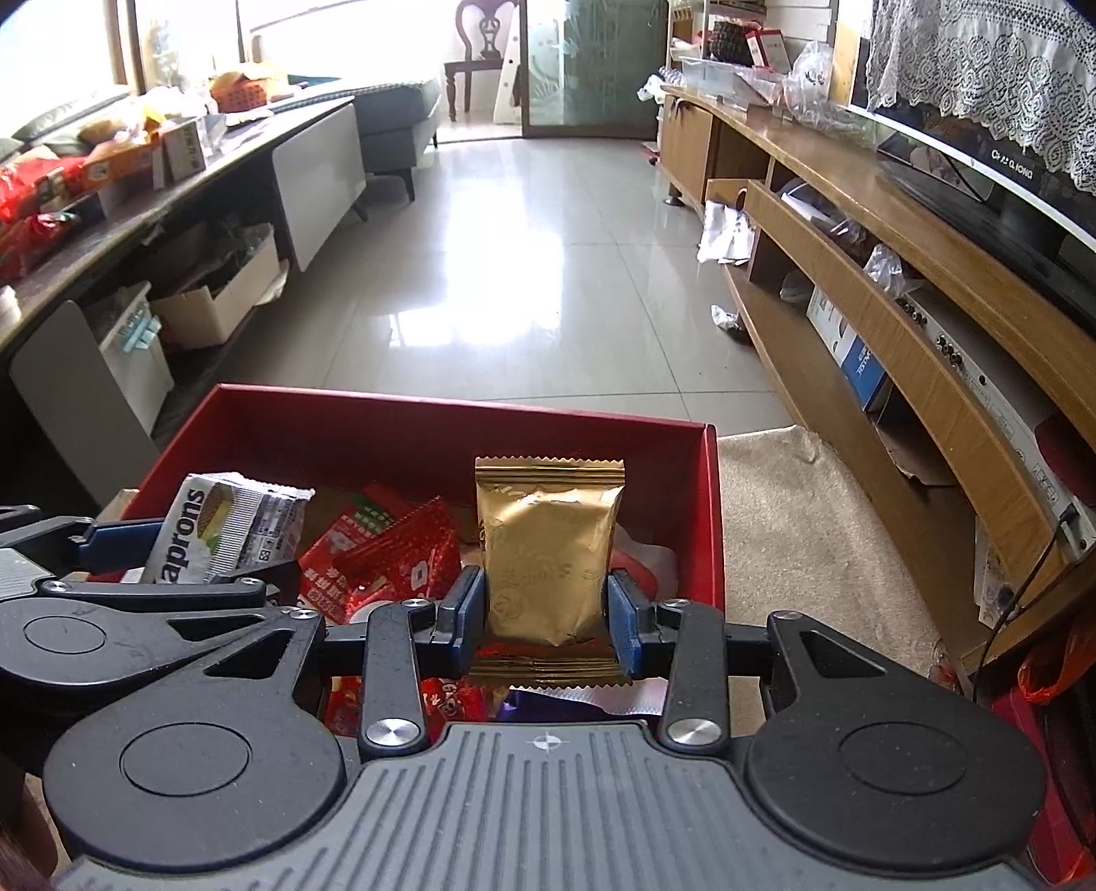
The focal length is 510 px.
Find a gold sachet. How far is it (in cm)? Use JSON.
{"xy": [548, 548], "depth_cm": 14.0}
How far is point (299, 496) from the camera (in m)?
0.174
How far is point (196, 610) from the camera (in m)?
0.098
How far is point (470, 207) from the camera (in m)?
1.345
